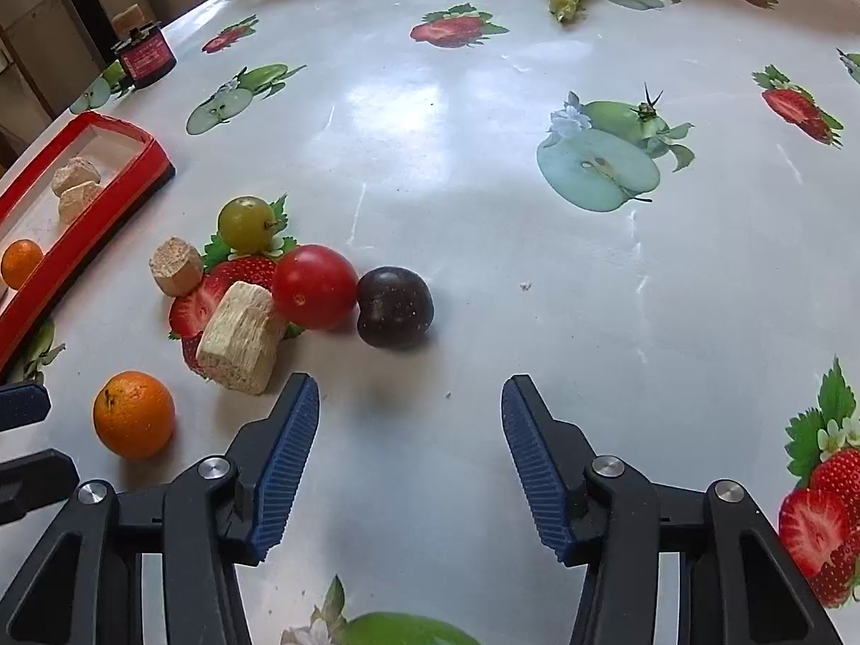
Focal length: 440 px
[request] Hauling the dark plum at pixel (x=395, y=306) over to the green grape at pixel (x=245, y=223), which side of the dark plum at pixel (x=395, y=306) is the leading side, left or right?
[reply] left
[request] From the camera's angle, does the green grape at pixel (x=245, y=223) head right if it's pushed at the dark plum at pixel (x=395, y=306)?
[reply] yes
